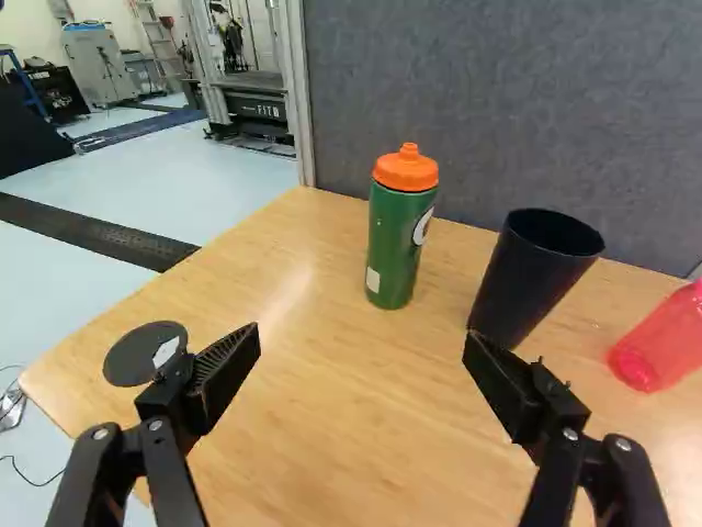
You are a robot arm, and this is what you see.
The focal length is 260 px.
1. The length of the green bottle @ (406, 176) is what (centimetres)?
~21.9 cm.
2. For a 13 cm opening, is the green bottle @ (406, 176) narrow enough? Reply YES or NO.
YES.
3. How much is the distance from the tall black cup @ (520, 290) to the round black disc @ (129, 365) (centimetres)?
~46.1 cm.
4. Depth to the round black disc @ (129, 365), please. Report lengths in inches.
~12.5 in.
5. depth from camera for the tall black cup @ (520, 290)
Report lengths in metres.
~0.270 m.
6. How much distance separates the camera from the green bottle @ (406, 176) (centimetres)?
~26.2 cm.
